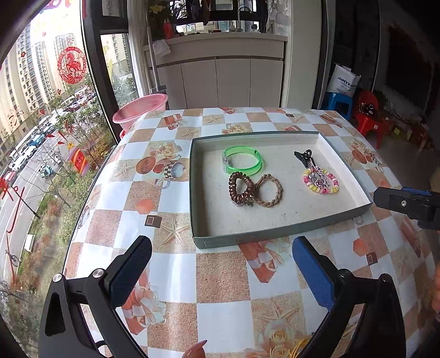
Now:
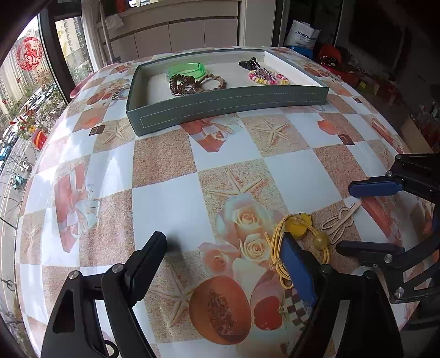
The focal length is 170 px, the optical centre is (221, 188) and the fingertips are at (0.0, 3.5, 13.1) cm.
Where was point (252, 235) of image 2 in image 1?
[279, 346]
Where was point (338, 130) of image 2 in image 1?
[368, 248]
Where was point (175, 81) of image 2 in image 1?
[235, 184]
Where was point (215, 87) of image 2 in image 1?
[273, 199]
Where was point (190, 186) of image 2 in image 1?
[243, 310]
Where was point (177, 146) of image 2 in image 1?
[236, 272]
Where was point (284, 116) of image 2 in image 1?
[327, 240]
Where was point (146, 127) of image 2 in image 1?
[209, 246]
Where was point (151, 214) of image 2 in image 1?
[212, 326]
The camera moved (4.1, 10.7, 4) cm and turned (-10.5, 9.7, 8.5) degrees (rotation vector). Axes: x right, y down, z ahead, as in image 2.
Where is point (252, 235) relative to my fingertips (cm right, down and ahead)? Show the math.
Same point in image 1: (279, 346)
Lens distortion: too large to triangulate
Estimated depth ≈ 12.1 cm
Right of the camera ≈ 2.3 cm
Down from the camera ≈ 3.5 cm
Offset = (right, down, depth) − fingertips = (2.3, 3.5, 12.1) − (0.0, 3.5, 13.1) = (2.3, 0.0, -1.0) cm
Would closing now pinch that exact spot? maybe
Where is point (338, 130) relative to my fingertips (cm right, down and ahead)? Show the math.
Same point in image 1: (368, 248)
Lens distortion: too large to triangulate
Estimated depth ≈ 19.1 cm
Right of the camera ≈ 16.6 cm
Down from the camera ≈ -8.3 cm
Offset = (right, down, depth) − fingertips = (16.6, -8.3, 19.1) − (0.0, 3.5, 13.1) = (16.6, -11.8, 6.0) cm
Would closing now pinch that exact spot? no
